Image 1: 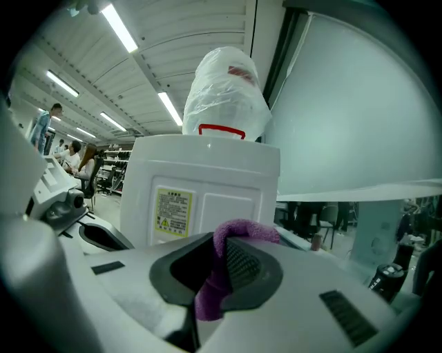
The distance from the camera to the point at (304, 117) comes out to fifty-eight centimetres.
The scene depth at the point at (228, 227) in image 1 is ten centimetres.
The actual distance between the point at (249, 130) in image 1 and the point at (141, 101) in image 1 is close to three hundred forty centimetres.
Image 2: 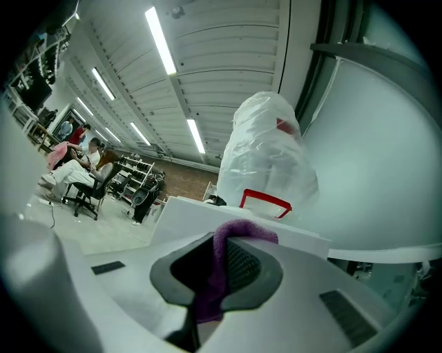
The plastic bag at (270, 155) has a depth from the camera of twenty centimetres.
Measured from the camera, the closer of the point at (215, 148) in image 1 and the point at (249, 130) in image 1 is the point at (215, 148) in image 1.
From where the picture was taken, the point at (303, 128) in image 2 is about one hundred fourteen centimetres away.
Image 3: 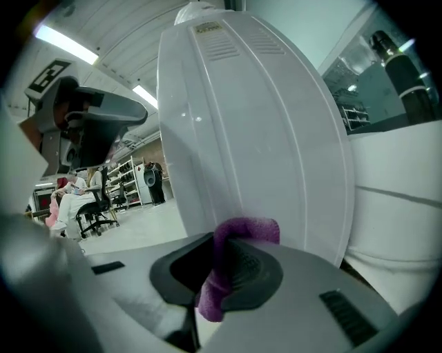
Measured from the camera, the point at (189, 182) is twelve centimetres away.
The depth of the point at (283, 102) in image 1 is eighty-eight centimetres.
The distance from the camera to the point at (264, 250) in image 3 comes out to six centimetres.
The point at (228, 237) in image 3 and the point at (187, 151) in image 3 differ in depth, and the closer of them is the point at (228, 237) in image 3.
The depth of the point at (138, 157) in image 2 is four hundred twenty-one centimetres.
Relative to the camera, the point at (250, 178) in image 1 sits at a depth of fifteen centimetres.
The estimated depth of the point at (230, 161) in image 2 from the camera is twenty-five centimetres.
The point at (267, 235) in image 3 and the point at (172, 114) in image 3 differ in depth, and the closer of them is the point at (267, 235) in image 3.
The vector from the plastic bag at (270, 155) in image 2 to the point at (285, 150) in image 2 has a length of four centimetres.
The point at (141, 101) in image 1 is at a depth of one hundred ninety-six centimetres.
